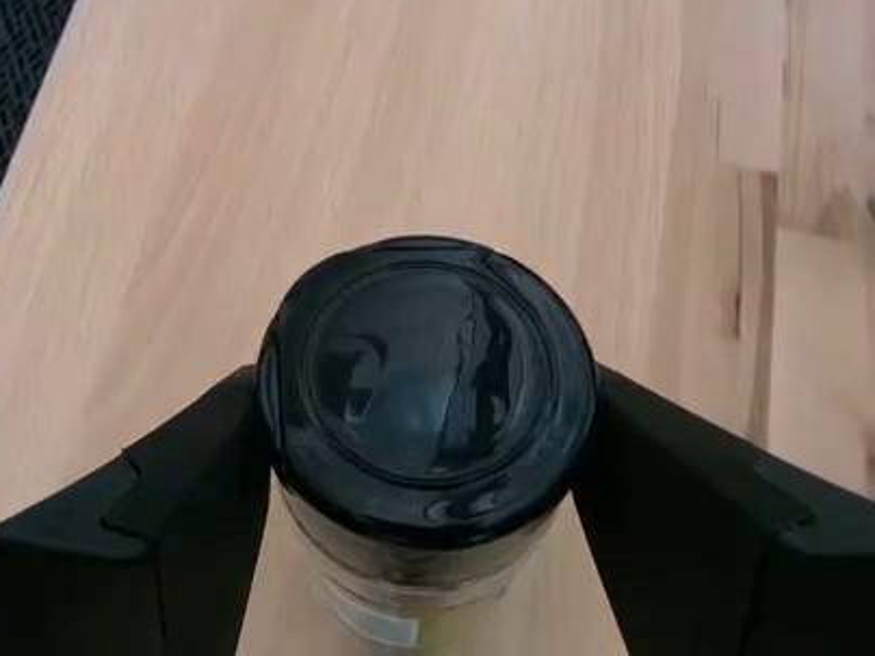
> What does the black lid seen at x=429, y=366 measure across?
~43 mm
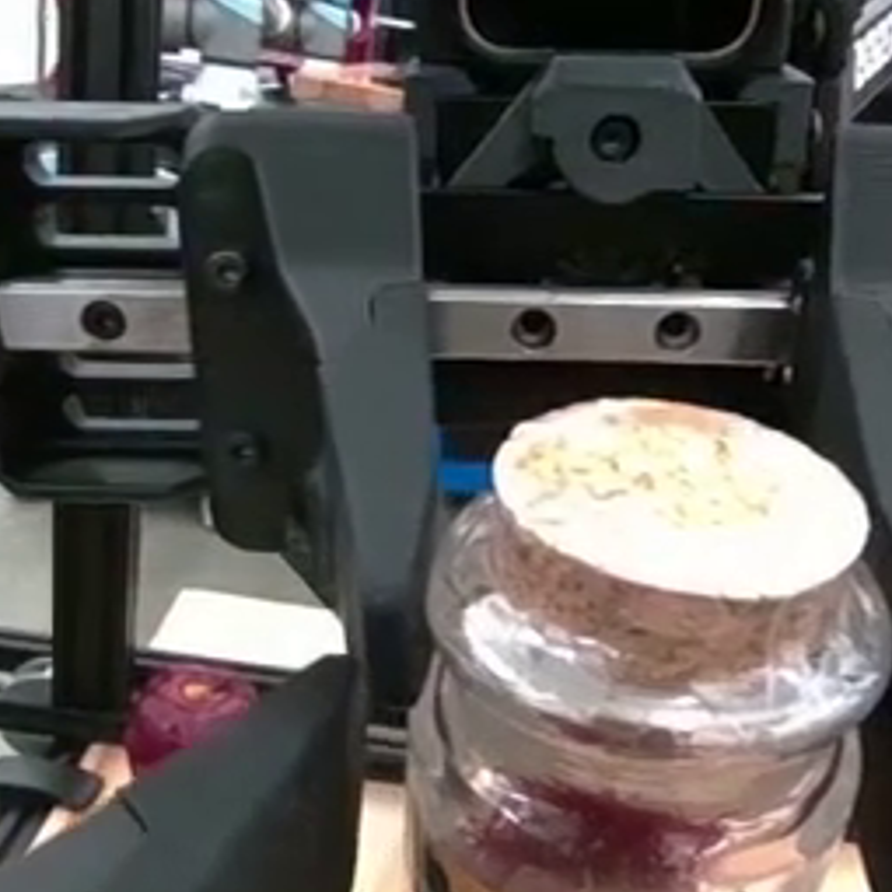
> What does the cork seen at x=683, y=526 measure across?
~28 mm
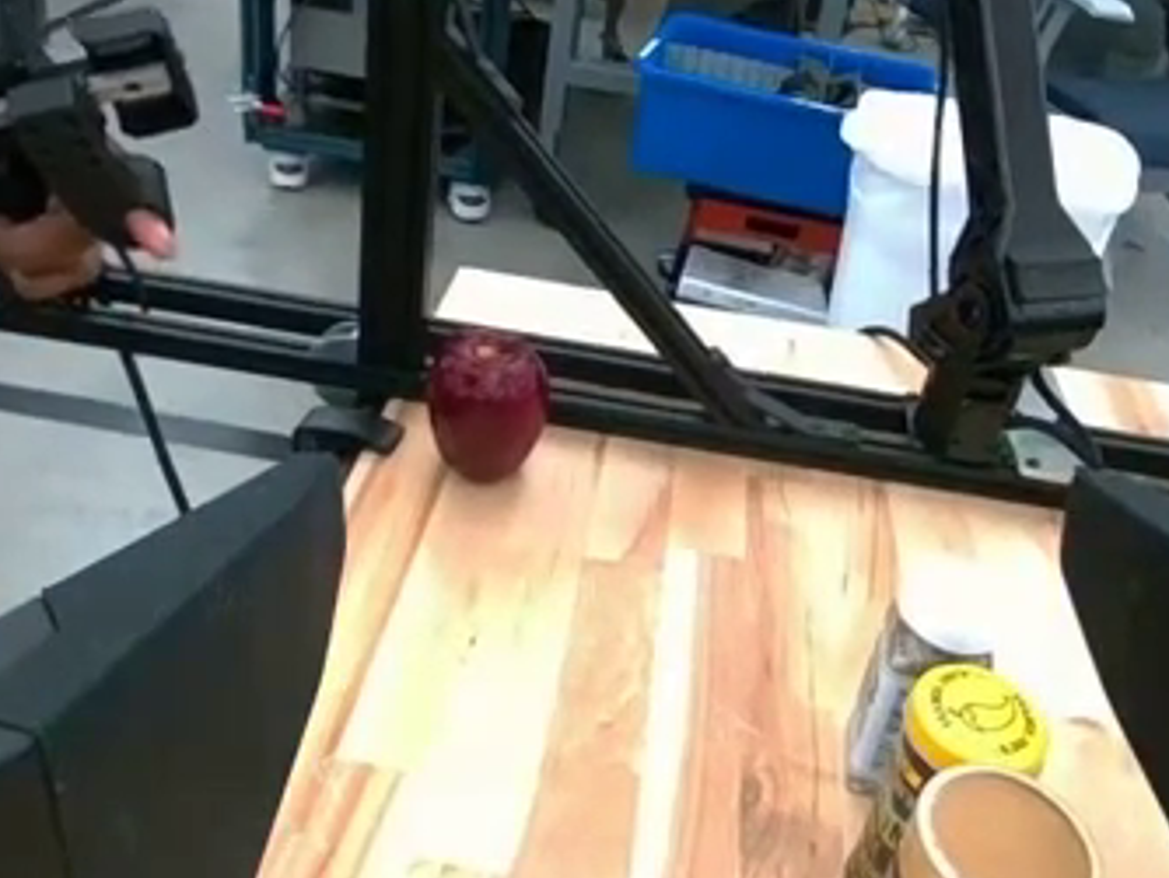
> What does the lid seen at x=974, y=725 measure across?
~49 mm
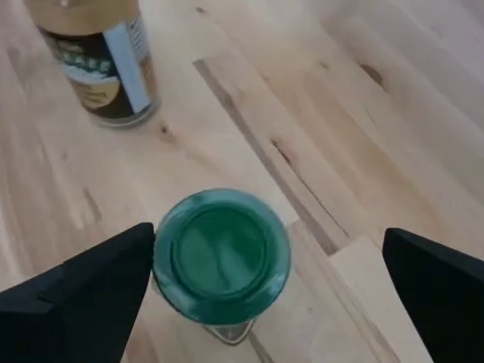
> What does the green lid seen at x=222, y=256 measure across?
~44 mm
